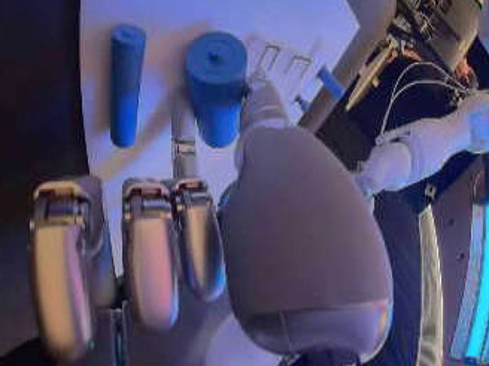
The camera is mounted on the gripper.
How long is the blue cylinder at its longest point, in centimeters?

Around 4.9 cm

Compute the depth of the blue cylinder in camera coordinates. I need it in centimeters.

Around 7.6 cm

